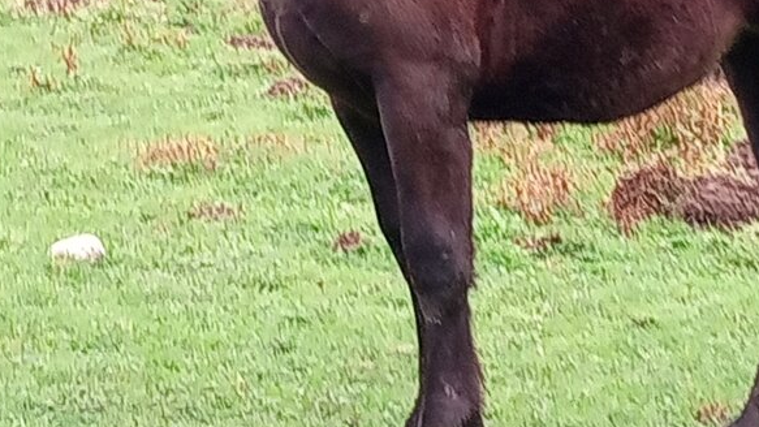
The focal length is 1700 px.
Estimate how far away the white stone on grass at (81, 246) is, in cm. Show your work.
Edge pixels: (49, 249), (106, 251)
Real size ≈ 26.0 cm
Apparent size = √((106 − 49)² + (251 − 249)²) = 57 px
Depth = focal length × real size ÷ apparent size = 1700 × 26.0 ÷ 57 = 775.4 cm
